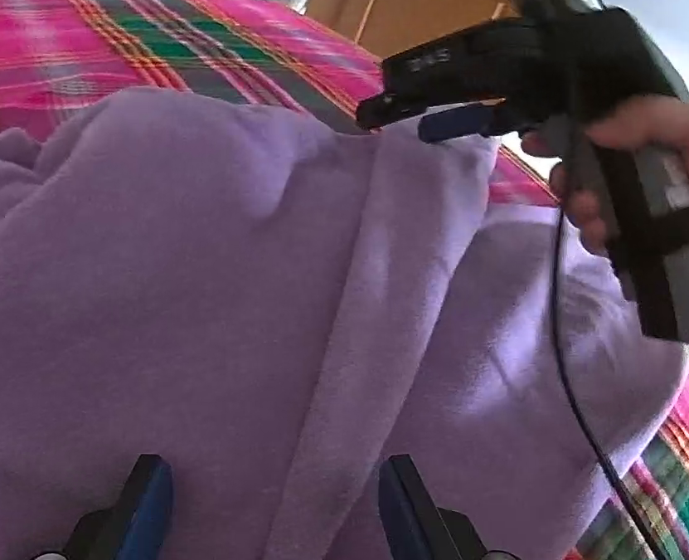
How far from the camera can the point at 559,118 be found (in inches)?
7.78

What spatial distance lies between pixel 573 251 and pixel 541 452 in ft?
0.563

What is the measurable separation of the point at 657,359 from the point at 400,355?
200 millimetres

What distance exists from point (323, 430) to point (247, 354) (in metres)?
0.032

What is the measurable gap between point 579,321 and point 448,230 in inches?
3.58

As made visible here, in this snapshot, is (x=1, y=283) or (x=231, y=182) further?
(x=231, y=182)

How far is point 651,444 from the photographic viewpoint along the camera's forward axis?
0.707 feet

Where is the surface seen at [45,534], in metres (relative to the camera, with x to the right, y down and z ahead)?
(-0.066, 0.056, 0.089)

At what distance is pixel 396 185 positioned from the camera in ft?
0.794

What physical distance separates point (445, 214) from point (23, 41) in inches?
13.40

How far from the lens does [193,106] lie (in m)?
0.175

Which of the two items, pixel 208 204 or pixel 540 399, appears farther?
pixel 540 399

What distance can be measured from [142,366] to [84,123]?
0.088 metres

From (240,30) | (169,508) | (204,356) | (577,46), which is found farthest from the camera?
(240,30)

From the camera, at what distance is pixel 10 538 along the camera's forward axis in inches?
3.31

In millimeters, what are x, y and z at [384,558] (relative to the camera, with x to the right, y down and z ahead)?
(12, 73, 121)

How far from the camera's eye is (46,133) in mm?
222

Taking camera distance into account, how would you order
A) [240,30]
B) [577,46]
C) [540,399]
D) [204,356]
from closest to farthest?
[204,356], [577,46], [540,399], [240,30]

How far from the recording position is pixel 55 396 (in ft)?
0.357

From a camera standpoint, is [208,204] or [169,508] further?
[208,204]

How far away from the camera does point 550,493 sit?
0.161 m

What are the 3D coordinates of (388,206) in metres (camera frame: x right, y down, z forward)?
(0.020, -0.033, 0.226)

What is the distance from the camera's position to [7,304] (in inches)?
4.34
